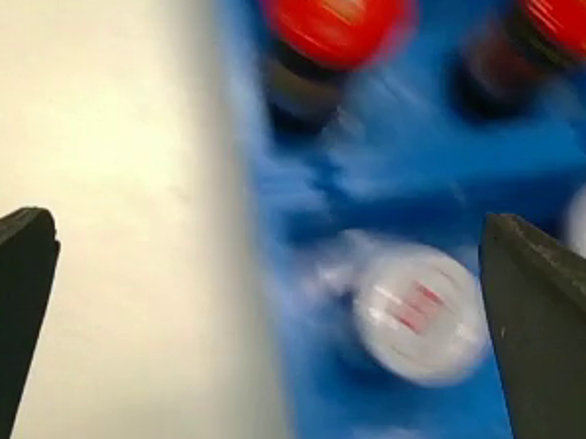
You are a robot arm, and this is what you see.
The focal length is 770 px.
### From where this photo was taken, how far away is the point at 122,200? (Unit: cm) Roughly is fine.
Estimated at 46 cm.

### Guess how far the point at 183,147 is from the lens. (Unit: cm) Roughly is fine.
Estimated at 47 cm.

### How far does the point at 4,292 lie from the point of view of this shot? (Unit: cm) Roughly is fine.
Maybe 13 cm.

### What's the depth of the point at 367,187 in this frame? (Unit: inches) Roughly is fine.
Somewhere near 15 in.

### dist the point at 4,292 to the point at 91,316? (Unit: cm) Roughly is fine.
Just about 32 cm.

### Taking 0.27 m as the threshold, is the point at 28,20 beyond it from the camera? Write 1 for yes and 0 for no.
1

